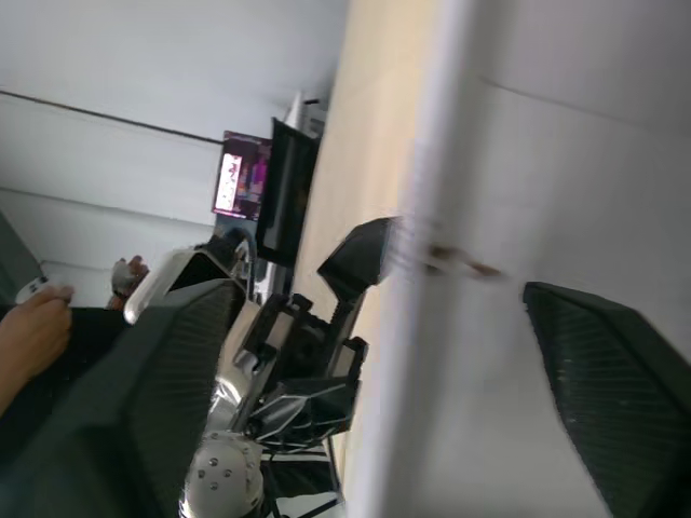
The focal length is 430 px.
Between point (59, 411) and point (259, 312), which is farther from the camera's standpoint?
point (259, 312)

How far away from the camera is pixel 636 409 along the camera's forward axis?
6.4cm

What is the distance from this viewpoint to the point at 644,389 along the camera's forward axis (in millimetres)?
62

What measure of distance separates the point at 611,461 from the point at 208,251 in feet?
0.61

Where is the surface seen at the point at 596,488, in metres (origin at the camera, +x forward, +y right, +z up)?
(0.075, 0.046, -0.041)

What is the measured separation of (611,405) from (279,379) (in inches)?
6.87

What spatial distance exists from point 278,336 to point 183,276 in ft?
0.19

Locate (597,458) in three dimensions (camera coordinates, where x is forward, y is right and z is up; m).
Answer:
(0.073, 0.045, -0.035)

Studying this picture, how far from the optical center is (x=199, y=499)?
28.2cm

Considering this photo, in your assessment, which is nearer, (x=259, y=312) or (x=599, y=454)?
(x=599, y=454)

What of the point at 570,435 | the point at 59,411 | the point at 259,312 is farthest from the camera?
the point at 259,312

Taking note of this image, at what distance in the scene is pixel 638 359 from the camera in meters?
0.06

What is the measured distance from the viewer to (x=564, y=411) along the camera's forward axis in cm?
8.5

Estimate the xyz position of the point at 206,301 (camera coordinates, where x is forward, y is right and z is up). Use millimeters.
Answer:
(85, -26, -9)

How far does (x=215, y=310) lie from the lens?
91mm

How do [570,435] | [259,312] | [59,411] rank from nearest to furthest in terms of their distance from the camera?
[59,411]
[570,435]
[259,312]

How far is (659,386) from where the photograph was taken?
0.199ft

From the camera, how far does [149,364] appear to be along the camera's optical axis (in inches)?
2.41

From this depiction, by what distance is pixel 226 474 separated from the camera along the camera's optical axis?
0.29 m
